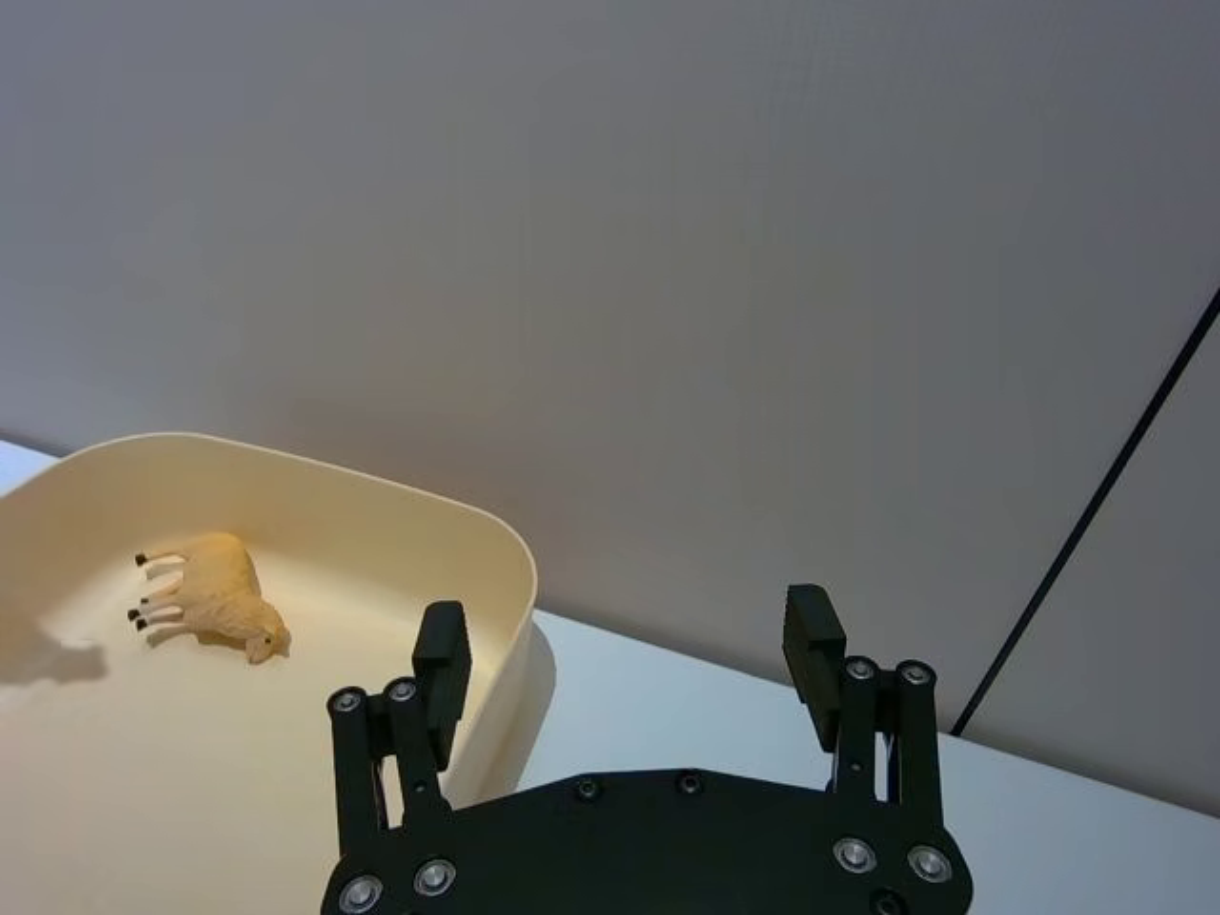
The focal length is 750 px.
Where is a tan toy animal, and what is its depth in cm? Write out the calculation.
Position in the image: (218, 599)
Edges: (203, 631), (231, 534)
Apparent size = sqrt((231 - 203)^2 + (631 - 534)^2) = 101 px
Physical size: about 5.3 cm
Depth = focal length * physical size / apparent size = 750 * 5.3 / 101 = 39.4 cm
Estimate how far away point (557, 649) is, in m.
0.39
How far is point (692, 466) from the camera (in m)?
0.33
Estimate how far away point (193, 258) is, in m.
0.34
